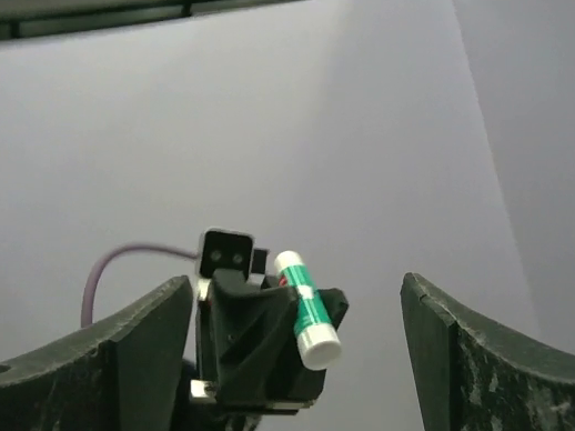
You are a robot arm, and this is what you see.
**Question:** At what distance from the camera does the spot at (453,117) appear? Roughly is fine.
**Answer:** About 83 cm.

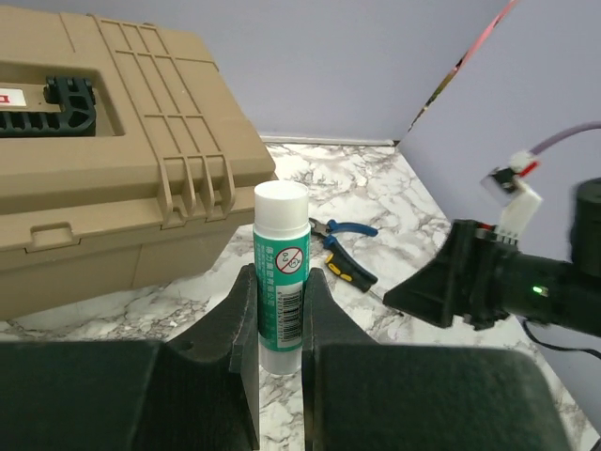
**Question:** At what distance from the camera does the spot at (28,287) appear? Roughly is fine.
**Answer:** About 32 cm.

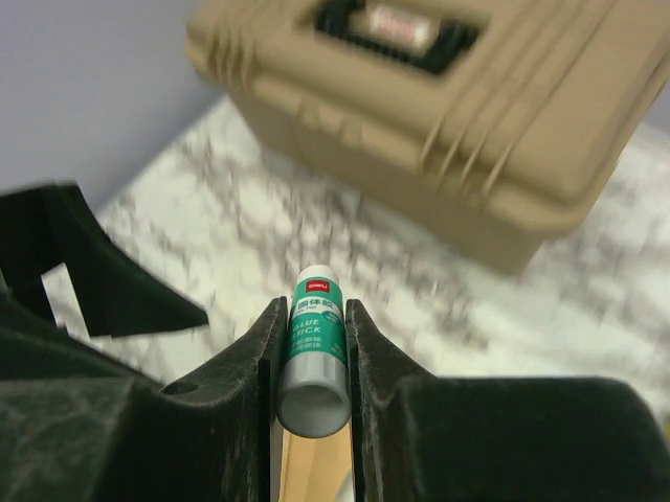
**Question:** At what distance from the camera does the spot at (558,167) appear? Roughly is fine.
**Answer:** About 28 cm.

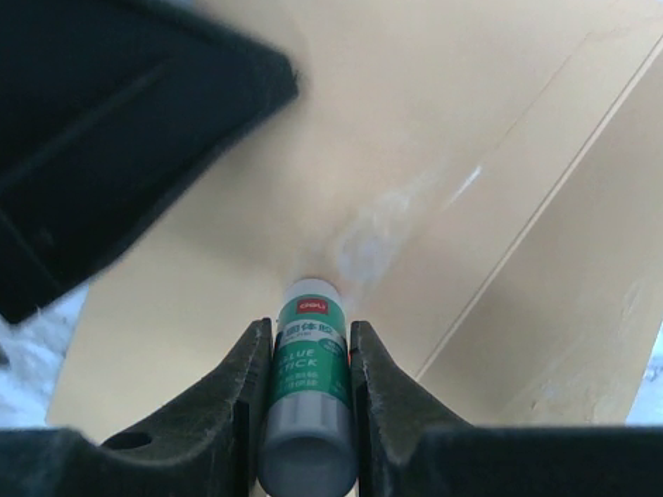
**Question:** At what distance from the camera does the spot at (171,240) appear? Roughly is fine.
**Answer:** About 18 cm.

